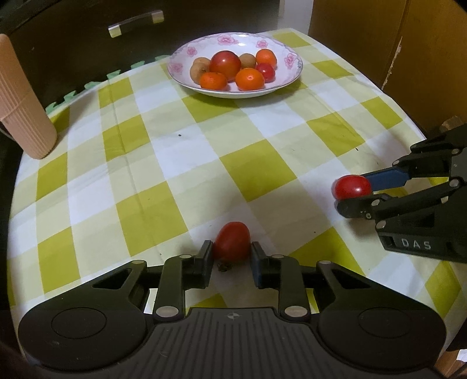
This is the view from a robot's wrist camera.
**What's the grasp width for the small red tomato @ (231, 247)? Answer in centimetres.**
2.5 cm

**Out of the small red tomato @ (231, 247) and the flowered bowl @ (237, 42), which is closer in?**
the small red tomato

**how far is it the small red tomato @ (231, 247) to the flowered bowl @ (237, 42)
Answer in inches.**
12.9 in

